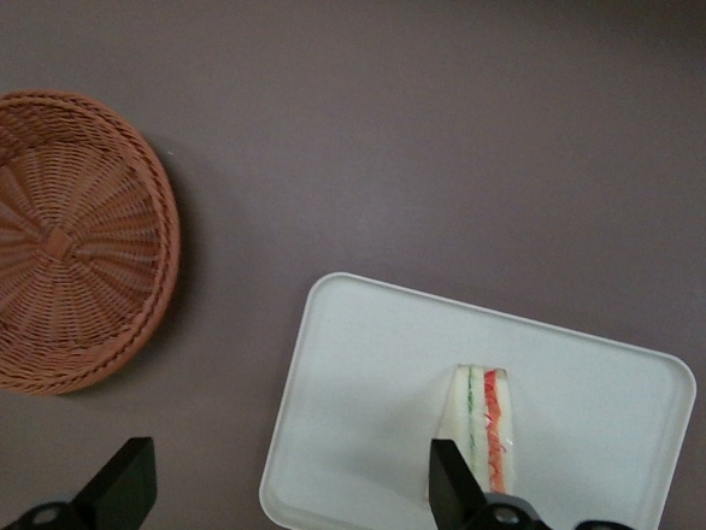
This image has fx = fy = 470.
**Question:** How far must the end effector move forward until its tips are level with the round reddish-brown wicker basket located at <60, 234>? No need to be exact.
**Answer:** 34 cm

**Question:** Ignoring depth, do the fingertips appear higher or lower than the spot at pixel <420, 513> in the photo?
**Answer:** higher

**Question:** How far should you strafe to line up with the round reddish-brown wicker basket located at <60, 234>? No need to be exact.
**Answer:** left by 27 cm

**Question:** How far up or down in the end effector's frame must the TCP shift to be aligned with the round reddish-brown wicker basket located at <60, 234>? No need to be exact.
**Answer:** up by 6 cm

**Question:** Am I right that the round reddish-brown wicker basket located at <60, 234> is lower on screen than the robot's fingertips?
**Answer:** no

